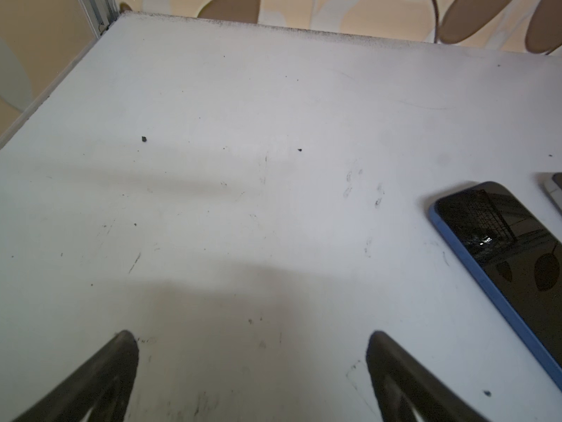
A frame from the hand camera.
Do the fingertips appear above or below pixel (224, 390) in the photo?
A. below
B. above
B. above
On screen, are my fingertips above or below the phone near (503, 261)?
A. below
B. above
A. below
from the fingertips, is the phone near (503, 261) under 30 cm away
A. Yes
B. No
A. Yes
